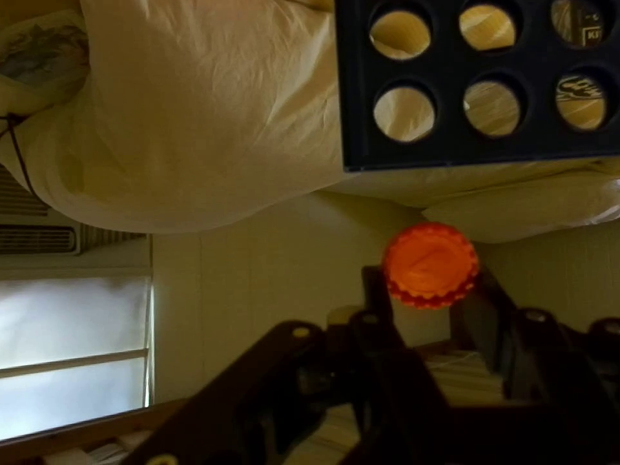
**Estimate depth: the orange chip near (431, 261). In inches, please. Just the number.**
6

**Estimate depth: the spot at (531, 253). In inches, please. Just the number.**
71

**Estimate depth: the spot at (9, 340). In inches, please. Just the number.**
44

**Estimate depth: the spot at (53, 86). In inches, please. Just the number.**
24

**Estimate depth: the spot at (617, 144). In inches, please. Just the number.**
7

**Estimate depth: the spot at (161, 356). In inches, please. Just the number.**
52

